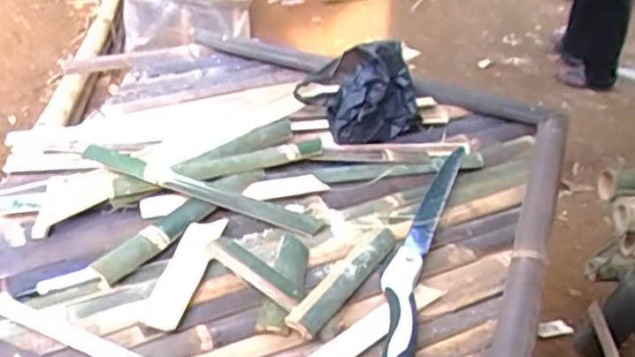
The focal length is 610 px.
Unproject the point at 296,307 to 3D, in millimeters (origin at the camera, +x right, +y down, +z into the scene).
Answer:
(-25, 155, 737)

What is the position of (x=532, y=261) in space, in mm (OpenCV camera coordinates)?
(284, 109, 811)

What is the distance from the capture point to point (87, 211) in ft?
2.86

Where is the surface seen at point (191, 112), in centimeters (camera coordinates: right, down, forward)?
(-23.9, -12.5, 116.6)

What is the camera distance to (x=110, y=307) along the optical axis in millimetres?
754

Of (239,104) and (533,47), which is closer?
(239,104)

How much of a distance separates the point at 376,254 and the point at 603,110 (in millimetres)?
1931

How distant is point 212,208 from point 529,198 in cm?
47.0

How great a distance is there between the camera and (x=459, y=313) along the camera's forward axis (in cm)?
77.7

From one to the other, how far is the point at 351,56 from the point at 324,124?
12.5cm

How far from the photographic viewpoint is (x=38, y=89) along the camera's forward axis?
2317 millimetres

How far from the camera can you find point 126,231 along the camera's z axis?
2.819ft

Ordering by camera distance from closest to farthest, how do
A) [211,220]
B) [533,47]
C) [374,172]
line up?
1. [211,220]
2. [374,172]
3. [533,47]

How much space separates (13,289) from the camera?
2.515 ft

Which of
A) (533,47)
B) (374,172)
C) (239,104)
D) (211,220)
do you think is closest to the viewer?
(211,220)

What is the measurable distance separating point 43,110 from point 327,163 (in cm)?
160.3

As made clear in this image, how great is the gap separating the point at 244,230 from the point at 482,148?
43.1 cm

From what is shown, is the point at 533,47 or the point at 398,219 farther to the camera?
the point at 533,47

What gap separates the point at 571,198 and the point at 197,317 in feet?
5.25

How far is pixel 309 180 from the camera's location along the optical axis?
94.7 cm

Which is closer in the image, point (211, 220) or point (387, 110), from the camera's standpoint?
point (211, 220)

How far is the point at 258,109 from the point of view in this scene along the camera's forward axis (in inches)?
43.78

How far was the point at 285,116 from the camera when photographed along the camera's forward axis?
1087 millimetres
